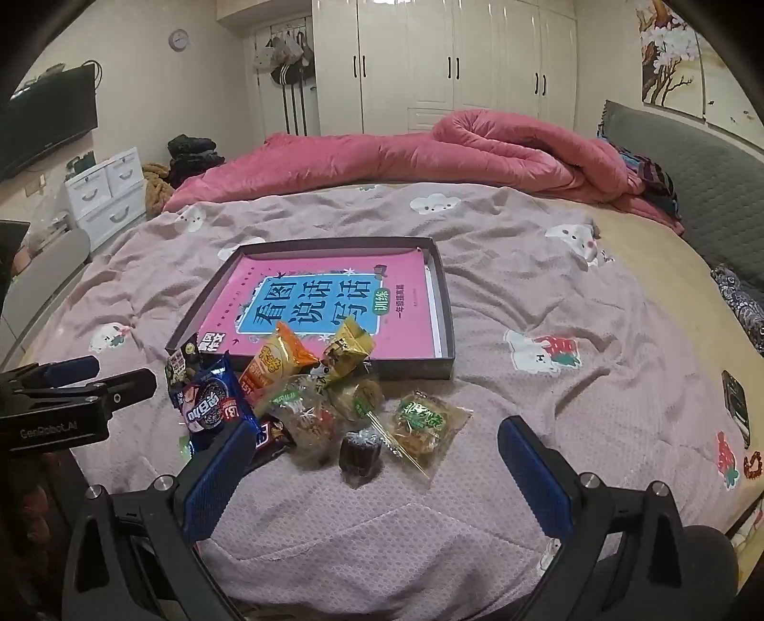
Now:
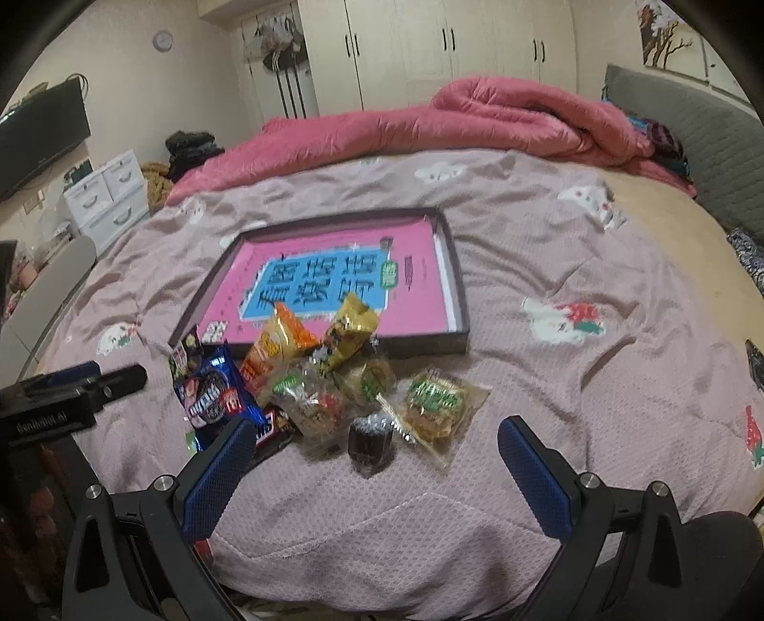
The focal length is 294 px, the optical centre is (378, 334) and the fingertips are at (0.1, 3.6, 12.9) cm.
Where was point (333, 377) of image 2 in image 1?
[328, 393]
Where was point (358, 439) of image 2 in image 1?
[350, 451]
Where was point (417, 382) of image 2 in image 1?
[404, 402]
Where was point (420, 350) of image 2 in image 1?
[408, 374]
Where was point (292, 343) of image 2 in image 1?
[292, 359]
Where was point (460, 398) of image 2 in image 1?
[444, 418]
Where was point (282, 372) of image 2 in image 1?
[282, 386]
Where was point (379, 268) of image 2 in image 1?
[372, 294]
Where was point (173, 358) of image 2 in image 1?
[171, 364]
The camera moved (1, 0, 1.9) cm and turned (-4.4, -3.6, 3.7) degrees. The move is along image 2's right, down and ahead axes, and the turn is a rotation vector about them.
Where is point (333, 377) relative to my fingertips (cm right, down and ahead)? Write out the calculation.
Same point in image 1: (328, 393)
Lens distortion: small
With the camera's turn undone = (328, 393) rotated by (4.4, 3.6, -3.7) degrees = (350, 372)
Shift in x = 350 − 333 = 17 px
Pixels from centre = 350 − 378 = -28 px
Depth = (focal length × move right − pixels from centre × move ahead) / shift = (294 × 1 − (-28) × 1.9) / 17 = (294 − (-53.2)) / 17 = 347.2 / 17 = 20.4 cm
Right of the camera = (x − centre x) × depth / focal length = (333 − 378) × 20.4 / 294 = -3.1 cm
Down from the camera = (y − centre y) × depth / focal length = (377 − 334) × 20.4 / 294 = 3.0 cm
Offset = (right, down, depth) − fingertips = (-3.1, 3.0, 20.4) − (0.1, 3.6, 12.9) = (-3.2, -0.6, 7.5) cm
Would the fingertips close on that exact spot? no
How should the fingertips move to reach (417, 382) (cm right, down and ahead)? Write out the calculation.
Same point in image 1: (404, 402)
Lens distortion: small
With the camera's turn undone = (404, 402) rotated by (4.4, 3.6, -3.7) degrees = (426, 377)
Shift in x = 426 − 417 = 9 px, too small to triangulate
Estimated depth ≈ 20.4 cm
Right of the camera = (x − centre x) × depth / focal length = (417 − 378) × 20.4 / 294 = 2.7 cm
Down from the camera = (y − centre y) × depth / focal length = (382 − 334) × 20.4 / 294 = 3.3 cm
Offset = (right, down, depth) − fingertips = (2.7, 3.3, 20.4) − (0.1, 3.6, 12.9) = (2.6, -0.3, 7.5) cm
Would the fingertips close on that exact spot? no
